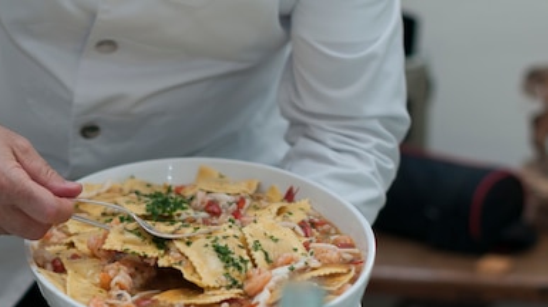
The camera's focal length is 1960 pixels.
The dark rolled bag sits 3.4 m from the camera.
